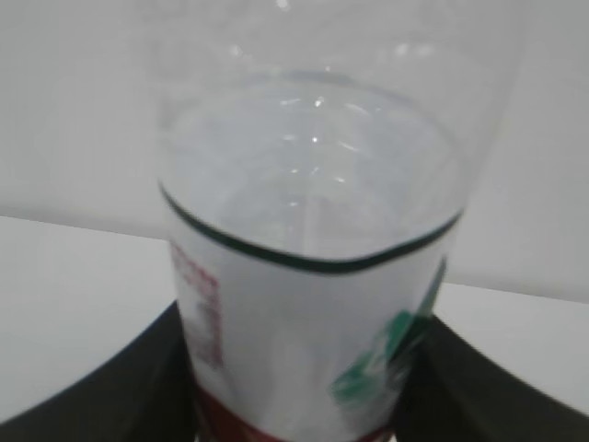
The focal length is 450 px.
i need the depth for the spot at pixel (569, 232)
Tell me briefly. About 37.4 cm.
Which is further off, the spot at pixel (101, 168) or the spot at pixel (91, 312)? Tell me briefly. The farther one is the spot at pixel (101, 168).
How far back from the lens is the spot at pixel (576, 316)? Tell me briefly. That's 37.8 cm.
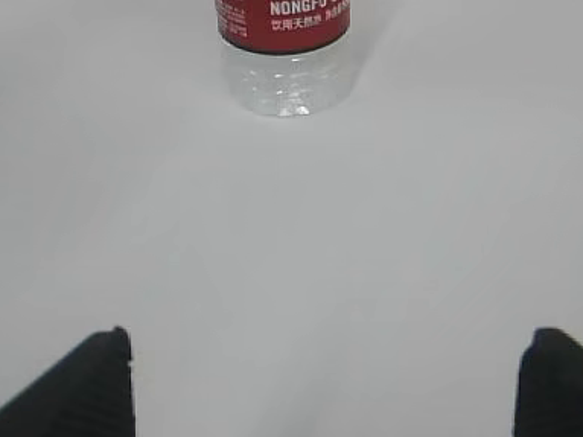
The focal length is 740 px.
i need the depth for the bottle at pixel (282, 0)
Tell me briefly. About 31.3 cm.
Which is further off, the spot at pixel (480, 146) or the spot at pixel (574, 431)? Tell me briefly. The farther one is the spot at pixel (480, 146).
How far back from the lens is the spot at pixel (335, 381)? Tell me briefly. That's 24.0 cm.
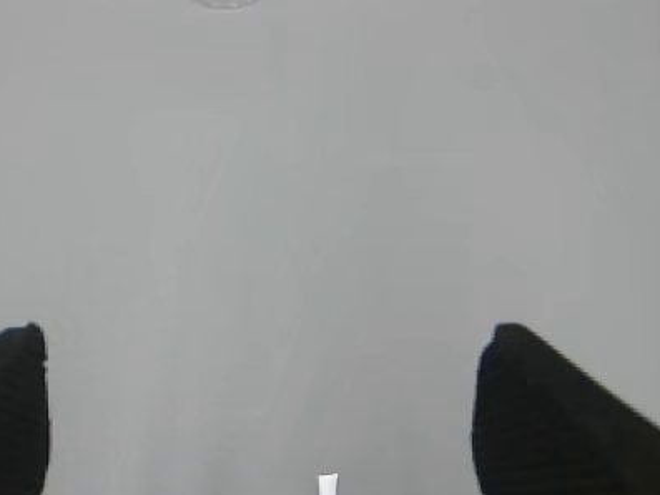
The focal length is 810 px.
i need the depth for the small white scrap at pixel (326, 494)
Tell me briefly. About 32.6 cm.
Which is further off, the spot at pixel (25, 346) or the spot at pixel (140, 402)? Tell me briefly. The farther one is the spot at pixel (140, 402).
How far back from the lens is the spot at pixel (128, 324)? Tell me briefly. That's 36.4 cm.
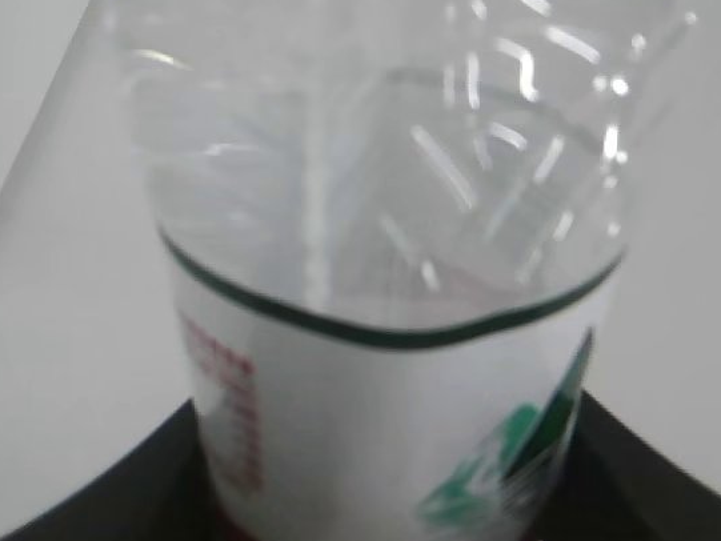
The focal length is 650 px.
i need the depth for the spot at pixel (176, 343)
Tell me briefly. About 45.3 cm.
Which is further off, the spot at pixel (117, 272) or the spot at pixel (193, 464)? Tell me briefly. The farther one is the spot at pixel (117, 272).
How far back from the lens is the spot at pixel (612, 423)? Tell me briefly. That's 9.6 cm.
